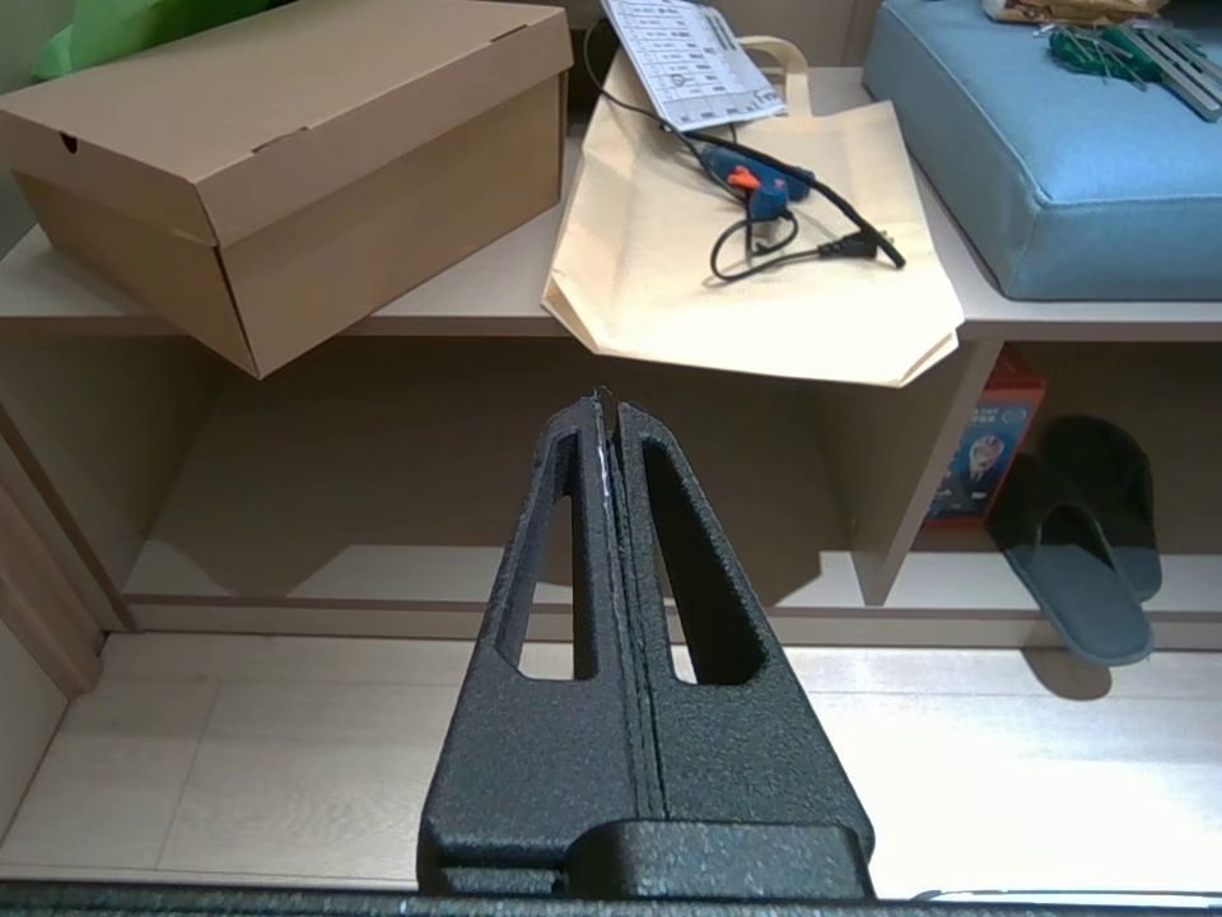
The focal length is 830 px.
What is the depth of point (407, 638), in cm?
92.8
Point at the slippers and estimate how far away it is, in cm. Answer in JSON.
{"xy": [1083, 567], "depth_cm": 85.6}
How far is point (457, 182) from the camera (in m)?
0.631
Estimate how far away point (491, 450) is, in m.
1.022
